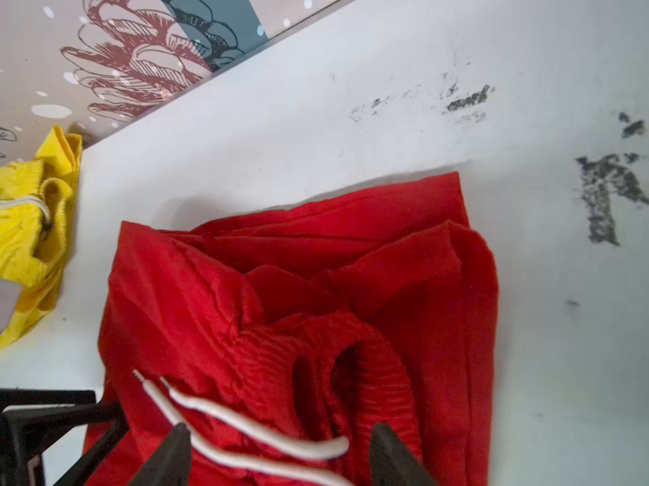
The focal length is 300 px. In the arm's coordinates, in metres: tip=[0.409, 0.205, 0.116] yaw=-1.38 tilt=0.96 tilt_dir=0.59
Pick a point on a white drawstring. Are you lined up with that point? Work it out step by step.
White drawstring: pixel (319, 451)
Where the gripper would land if lowered vertically: (348, 421)
Offset right in the picture ≈ -0.011 m
Offset up in the picture ≈ -0.012 m
Picture right, in the arm's axes = (cos(yaw), sin(yaw)) = (cos(-1.38), sin(-1.38)) = (0.190, -0.982)
Picture up, in the arm's axes = (-sin(yaw), cos(yaw)) = (0.982, 0.190)
Move = offset right × picture right + offset up × picture up = -0.011 × (0.190, -0.982) + (-0.012) × (0.982, 0.190) = (-0.014, 0.009) m
Goal = tip + move = (0.409, 0.205) + (-0.014, 0.009) = (0.395, 0.214) m
Length of the move = √((-0.014)² + 0.009²) = 0.017 m
Lined up (within 0.02 m)? 0.017 < 0.02, so yes
